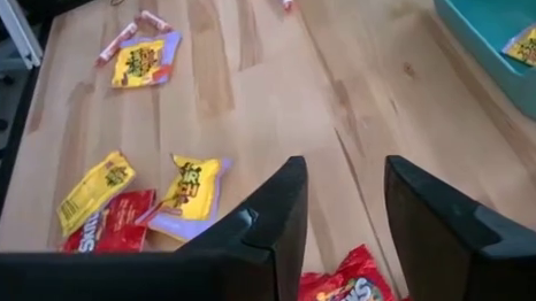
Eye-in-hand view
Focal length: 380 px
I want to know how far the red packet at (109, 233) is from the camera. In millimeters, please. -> About 309 mm.
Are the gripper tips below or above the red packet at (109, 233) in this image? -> The gripper tips appear above the red packet at (109, 233) in the image.
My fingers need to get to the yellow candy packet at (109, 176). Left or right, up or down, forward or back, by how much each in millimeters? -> You'd move 212 mm to the left, 127 mm down and 218 mm forward.
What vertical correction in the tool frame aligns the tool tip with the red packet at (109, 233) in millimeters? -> 147 mm down in the wrist view.
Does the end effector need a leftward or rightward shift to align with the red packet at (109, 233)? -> Confirmed: left.
